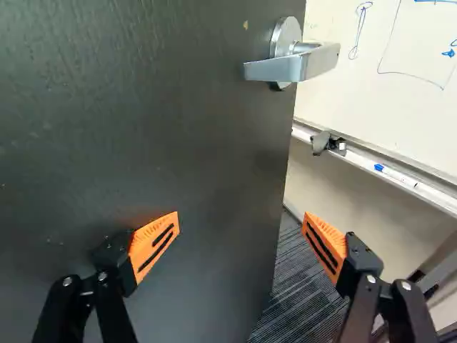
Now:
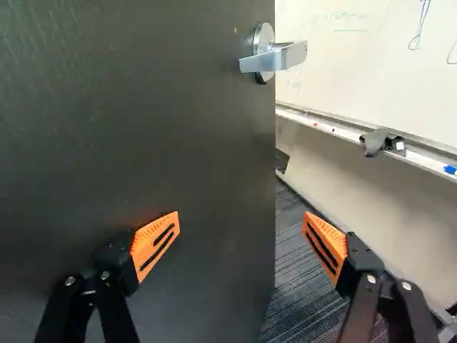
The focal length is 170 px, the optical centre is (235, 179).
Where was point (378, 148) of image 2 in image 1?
[322, 147]
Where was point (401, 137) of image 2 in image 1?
[343, 138]
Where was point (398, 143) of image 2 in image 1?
[340, 144]
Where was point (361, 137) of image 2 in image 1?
[311, 137]
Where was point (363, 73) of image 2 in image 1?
[314, 78]
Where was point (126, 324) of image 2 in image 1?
on the gripper
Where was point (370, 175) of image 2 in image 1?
[325, 172]
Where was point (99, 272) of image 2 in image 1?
on the gripper
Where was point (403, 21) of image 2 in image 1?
[344, 32]
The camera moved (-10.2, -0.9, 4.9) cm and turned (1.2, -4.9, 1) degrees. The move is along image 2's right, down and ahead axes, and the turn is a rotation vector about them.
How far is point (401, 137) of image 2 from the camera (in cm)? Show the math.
Same point in image 1: (343, 138)
Lens distortion: too large to triangulate
Depth ~ 57.4 cm
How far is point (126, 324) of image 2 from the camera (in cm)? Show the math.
Same point in image 1: it moves with the camera, so can't triangulate
Depth ~ 8.1 cm
